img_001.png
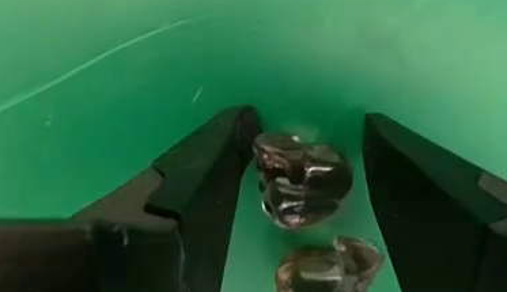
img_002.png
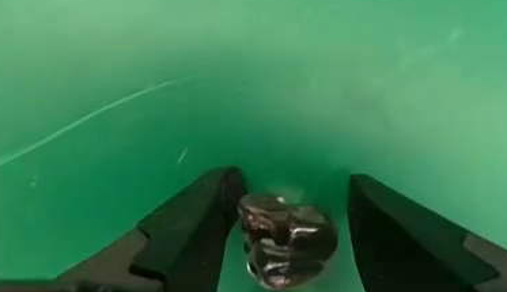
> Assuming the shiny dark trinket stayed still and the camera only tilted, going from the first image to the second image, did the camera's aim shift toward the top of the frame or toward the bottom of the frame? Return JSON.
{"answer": "toward the top of the frame"}
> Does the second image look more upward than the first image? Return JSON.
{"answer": "yes"}
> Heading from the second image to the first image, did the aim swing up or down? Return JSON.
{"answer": "down"}
